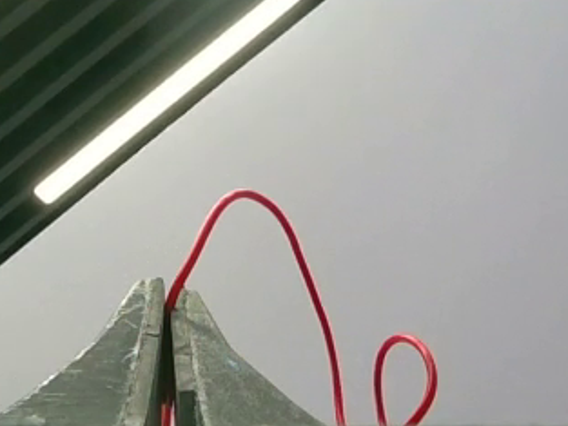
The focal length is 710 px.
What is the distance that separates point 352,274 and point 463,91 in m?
0.181

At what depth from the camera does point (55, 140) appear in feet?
7.021

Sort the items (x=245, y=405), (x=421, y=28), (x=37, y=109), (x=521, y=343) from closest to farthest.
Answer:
(x=245, y=405) → (x=521, y=343) → (x=421, y=28) → (x=37, y=109)

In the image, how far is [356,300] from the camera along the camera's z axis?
0.552 m

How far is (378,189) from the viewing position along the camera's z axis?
58.7 cm

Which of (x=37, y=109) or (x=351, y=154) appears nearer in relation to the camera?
(x=351, y=154)

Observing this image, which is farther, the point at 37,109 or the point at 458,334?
the point at 37,109

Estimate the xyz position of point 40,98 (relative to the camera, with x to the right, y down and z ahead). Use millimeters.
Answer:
(-695, -329, 1963)

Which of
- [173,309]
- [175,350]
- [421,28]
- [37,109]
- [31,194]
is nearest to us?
[175,350]

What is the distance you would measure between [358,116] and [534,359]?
23.5 centimetres

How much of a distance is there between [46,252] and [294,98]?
0.260 metres

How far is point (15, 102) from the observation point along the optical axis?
193.8 centimetres

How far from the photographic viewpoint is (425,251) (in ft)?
1.834

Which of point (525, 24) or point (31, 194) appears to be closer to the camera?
point (525, 24)

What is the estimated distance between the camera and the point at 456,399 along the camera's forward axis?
51.3 cm

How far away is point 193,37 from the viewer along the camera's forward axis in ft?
7.497

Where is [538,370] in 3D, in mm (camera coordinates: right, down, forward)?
(171, 107, 514)

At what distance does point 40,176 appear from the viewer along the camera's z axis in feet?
7.143

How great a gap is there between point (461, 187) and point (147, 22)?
1.728 metres

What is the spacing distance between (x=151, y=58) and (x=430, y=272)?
1820 millimetres

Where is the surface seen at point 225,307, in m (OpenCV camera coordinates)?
(-0.047, 0.075, 0.565)

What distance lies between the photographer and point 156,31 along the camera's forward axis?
2165 millimetres

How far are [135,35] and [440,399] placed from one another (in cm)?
183.8
